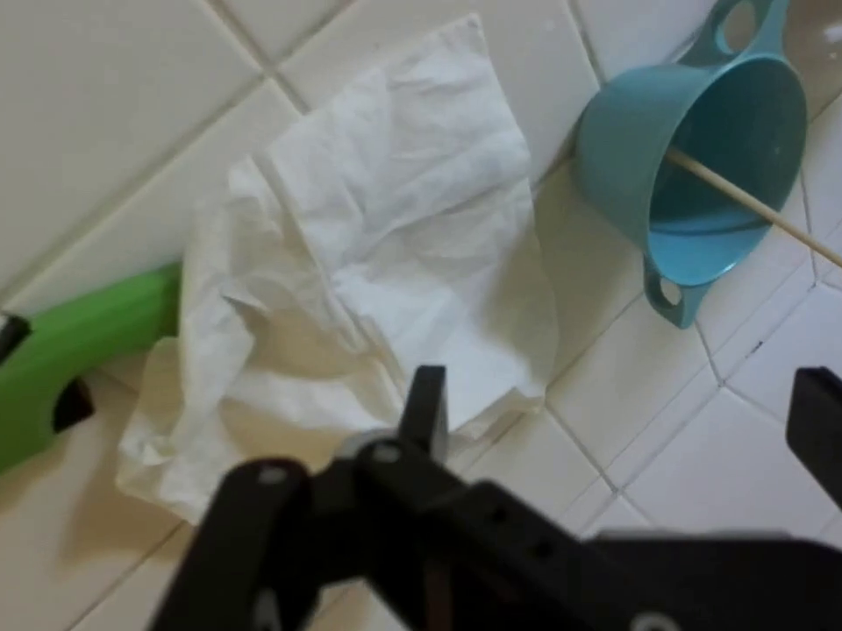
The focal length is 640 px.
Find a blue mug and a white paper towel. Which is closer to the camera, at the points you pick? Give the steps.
Blue mug: at (721, 97), depth ≈ 28.0 cm
White paper towel: at (362, 274), depth ≈ 23.9 cm
Depths: 23.9 < 28.0
Closer to the camera: white paper towel
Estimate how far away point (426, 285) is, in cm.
26.8
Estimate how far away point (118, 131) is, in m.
0.193
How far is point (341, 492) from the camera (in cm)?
11.2
